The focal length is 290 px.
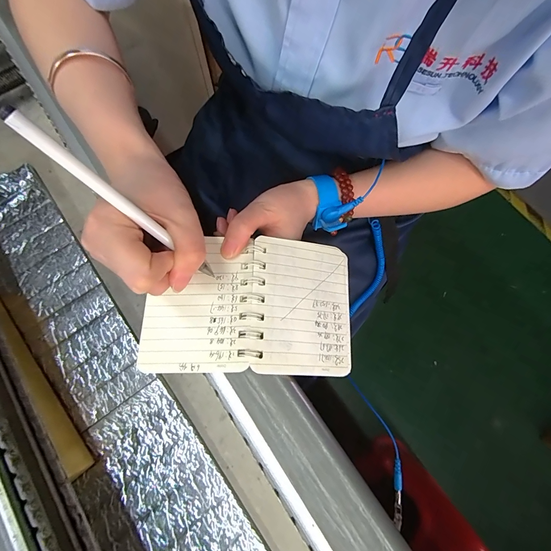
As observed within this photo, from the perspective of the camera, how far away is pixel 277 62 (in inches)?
8.72

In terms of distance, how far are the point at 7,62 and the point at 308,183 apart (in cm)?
52.6

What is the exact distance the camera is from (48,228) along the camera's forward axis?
0.356 m

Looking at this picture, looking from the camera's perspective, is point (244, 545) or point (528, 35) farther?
point (244, 545)

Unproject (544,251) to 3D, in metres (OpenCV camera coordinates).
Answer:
(0.921, -0.082, 1.007)

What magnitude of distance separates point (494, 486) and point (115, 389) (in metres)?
0.953

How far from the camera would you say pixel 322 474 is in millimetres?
185

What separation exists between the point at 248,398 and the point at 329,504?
8.0cm

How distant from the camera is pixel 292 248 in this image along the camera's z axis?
0.230 meters

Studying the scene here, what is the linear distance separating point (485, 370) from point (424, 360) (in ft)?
0.569

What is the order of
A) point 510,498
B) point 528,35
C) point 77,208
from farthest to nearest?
point 510,498 > point 77,208 > point 528,35

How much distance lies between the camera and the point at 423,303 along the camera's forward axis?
1.131 m

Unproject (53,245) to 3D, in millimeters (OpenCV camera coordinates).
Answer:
(-262, -35, 348)

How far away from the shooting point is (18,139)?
40.0 cm

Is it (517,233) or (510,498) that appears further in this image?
(517,233)

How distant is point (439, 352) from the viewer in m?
1.012

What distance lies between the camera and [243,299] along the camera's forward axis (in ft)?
0.694

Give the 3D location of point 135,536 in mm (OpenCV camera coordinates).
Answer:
(-127, 237, 267)

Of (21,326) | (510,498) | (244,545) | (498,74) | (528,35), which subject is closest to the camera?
(528,35)

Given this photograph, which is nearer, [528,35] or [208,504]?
[528,35]

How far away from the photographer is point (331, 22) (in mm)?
190

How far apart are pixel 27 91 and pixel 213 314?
18.41 inches

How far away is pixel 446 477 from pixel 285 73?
1025 millimetres
